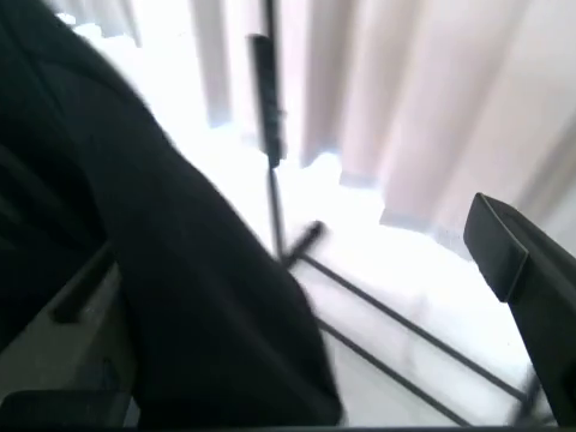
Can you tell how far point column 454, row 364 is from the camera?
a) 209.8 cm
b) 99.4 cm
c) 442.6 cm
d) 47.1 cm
b
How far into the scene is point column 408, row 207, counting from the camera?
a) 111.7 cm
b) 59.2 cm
a
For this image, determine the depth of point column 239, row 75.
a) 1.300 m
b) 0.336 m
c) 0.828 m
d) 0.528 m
a
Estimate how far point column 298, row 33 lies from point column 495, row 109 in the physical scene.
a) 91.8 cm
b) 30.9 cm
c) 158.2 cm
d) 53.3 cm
d
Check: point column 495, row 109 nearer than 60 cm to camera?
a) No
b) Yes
a
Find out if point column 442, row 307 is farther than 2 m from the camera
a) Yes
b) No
b
